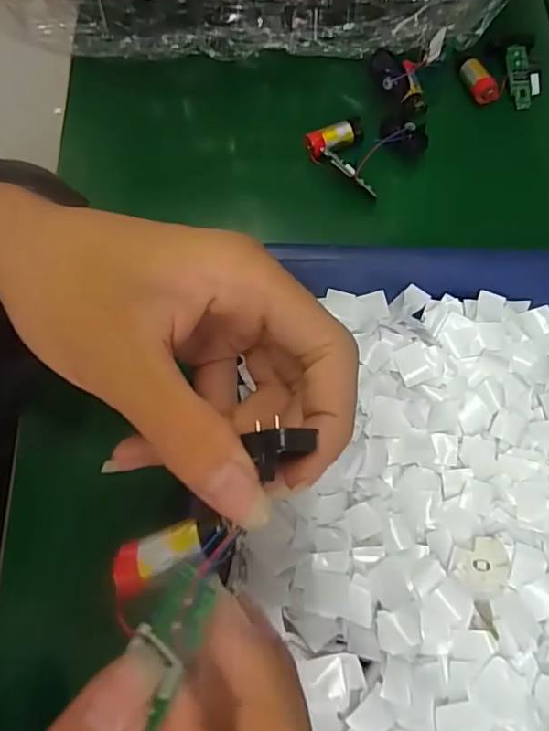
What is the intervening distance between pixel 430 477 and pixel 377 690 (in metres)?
0.090

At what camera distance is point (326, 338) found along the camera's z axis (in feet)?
0.533

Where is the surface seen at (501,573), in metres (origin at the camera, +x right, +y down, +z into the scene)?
(0.106, 0.094, 0.256)

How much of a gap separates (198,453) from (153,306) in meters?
0.046

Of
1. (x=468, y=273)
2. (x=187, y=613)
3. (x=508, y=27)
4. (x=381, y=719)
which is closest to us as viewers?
(x=187, y=613)

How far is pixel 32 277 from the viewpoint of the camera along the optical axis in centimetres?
16.3

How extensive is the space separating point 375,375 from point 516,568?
10.9 cm

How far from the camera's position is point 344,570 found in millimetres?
258

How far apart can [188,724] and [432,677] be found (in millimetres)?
144

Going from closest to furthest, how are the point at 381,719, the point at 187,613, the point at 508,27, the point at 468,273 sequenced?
1. the point at 187,613
2. the point at 381,719
3. the point at 468,273
4. the point at 508,27

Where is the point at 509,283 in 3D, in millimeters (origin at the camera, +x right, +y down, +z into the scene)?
(128, -45, 281)

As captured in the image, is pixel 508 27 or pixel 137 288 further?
pixel 508 27

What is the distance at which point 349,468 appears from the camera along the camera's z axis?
0.863ft

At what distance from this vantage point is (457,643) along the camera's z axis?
9.74 inches

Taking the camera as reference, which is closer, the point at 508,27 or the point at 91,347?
the point at 91,347

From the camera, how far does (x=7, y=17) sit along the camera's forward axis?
31.4 cm

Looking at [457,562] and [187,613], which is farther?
[457,562]

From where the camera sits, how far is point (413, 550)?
0.850 ft

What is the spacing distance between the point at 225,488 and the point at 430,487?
15.0 cm

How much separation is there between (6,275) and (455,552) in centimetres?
22.0

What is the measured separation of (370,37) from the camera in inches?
12.66

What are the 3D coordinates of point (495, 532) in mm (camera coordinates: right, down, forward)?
(105, 77, 260)

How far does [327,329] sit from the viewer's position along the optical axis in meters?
0.163
